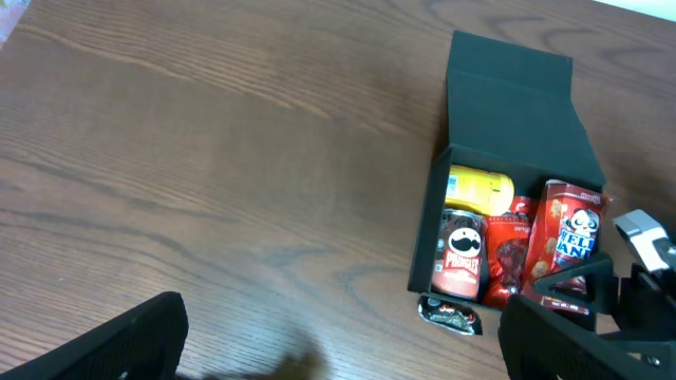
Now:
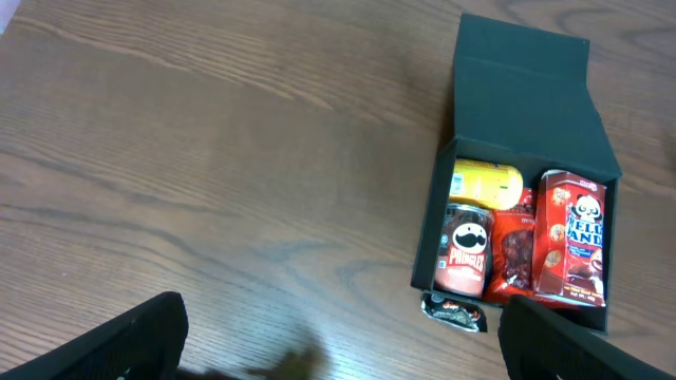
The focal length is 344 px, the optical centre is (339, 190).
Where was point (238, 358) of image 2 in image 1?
[236, 363]
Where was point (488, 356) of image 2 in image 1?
[483, 359]
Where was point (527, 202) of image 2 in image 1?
[519, 210]
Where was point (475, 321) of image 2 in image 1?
[471, 324]
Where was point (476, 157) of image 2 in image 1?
[470, 164]
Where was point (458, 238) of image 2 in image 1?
[454, 242]
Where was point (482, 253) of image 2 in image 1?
[476, 257]
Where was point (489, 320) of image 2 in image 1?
[484, 323]
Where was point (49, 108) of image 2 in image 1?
[50, 114]
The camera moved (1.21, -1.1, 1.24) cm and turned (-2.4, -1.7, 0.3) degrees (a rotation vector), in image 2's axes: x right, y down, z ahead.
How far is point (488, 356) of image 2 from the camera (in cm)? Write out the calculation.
Match in image 1: (483, 359)
Lens distortion: small
Corrected for the turn = (483, 359) rotated by (2.4, 1.7, -0.3) degrees = (493, 343)
Parallax in y = 343 − 356 = -13 px
Pixels from centre = 343 − 190 = 153 px
Depth = (focal length × move down − pixels from centre × move ahead) / parallax = (344 × (-1.1) − 153 × 1.24) / (-13) = (-378.4 − 189.72) / (-13) = -568.12 / (-13) = 43.7 cm
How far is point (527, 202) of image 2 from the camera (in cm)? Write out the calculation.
Match in image 1: (519, 210)
Lens distortion: small
Corrected for the turn = (519, 210) rotated by (2.4, 1.7, -0.3) degrees = (532, 195)
Parallax in y = 195 − 202 = -7 px, too small to triangulate
Depth by eye ≈ 45.0 cm
